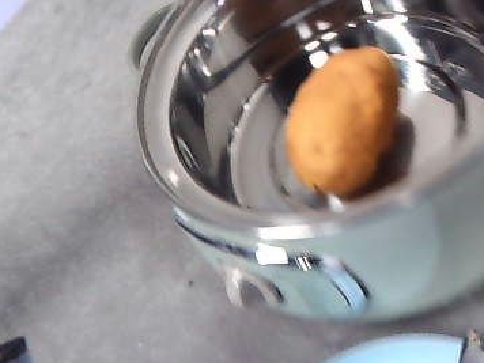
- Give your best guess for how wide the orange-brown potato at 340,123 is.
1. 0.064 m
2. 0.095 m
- 1.
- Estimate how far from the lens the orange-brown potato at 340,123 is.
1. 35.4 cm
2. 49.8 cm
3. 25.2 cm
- 1.
